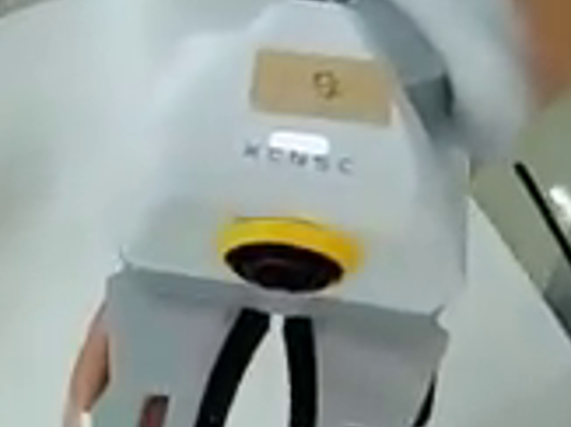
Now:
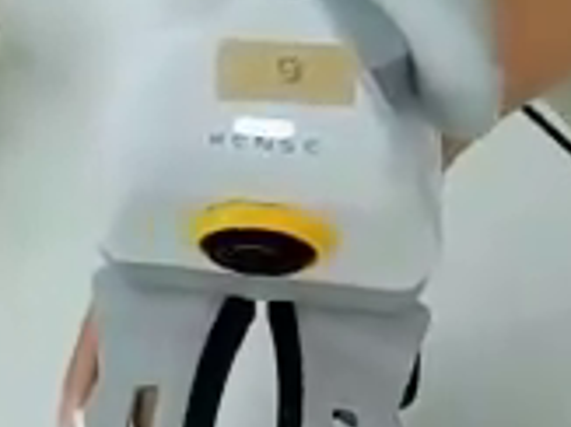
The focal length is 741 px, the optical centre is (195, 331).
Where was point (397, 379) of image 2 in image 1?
moved
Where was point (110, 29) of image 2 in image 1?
[57, 157]
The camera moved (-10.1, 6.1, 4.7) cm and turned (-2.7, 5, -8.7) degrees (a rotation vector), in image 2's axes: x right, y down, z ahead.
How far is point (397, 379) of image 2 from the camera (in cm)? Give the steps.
Same point in image 1: it moved, so can't triangulate
Depth ≈ 17.8 cm
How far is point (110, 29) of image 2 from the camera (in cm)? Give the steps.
Same point in image 1: (57, 157)
Lens distortion: too large to triangulate
Depth ≈ 73.8 cm
